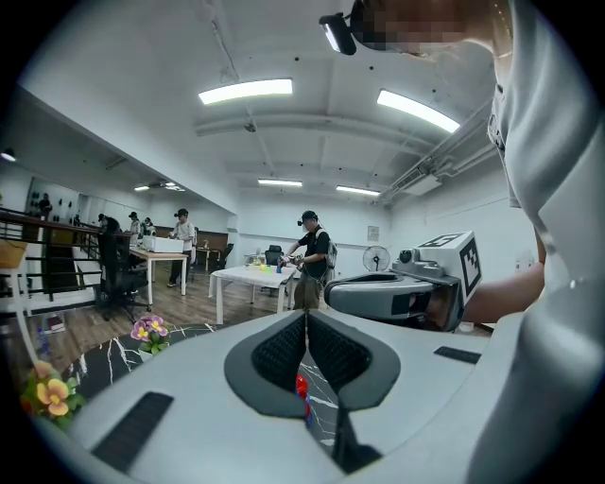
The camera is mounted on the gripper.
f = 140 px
[request] distance camera the surface at x=404, y=280
A rough figure will do. Reply in plain English.
[reply] The surface at x=404, y=280 sits about 13 centimetres away.
[request] So how far away from us is the surface at x=255, y=314 in this picture? A rough figure will do. Reply in plain English.
[reply] About 204 centimetres from the camera.
[request] I'd like the distance from the camera to the surface at x=219, y=182. A rough figure will do. Reply in plain English.
[reply] It's 349 centimetres away.
[request] Which is at less depth: the surface at x=292, y=269 or the surface at x=195, y=220? Reply in plain English.
[reply] The nearer one is the surface at x=292, y=269.
[request] is the surface at x=228, y=125 behind the surface at x=337, y=226 depth-wise
[reply] no
